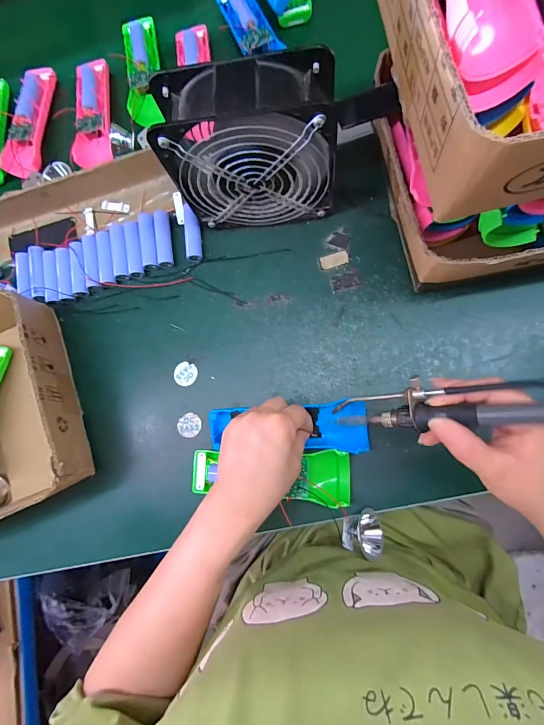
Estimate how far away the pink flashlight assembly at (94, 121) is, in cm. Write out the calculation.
Edges: (87, 63), (92, 169)
True size ≈ 13.7 cm
Apparent size = √((92 - 87)² + (169 - 63)²) = 106 px
Focal length ≈ 350 px
Depth = focal length · true size / apparent size = 350 · 13.7 / 106 = 45.2 cm
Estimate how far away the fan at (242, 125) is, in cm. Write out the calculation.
Edges: (146, 136), (336, 136)
True size ≈ 17.9 cm
Apparent size = 336 - 146 = 190 px
Depth = focal length · true size / apparent size = 350 · 17.9 / 190 = 33.0 cm
